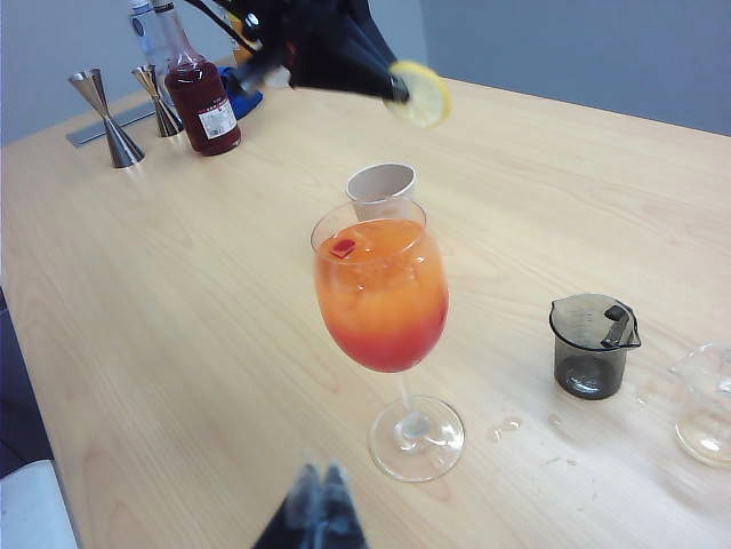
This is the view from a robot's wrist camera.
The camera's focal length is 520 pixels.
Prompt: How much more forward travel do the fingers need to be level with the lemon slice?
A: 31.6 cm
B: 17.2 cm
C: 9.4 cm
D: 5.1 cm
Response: A

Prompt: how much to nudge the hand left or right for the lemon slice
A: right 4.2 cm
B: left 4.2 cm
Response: A

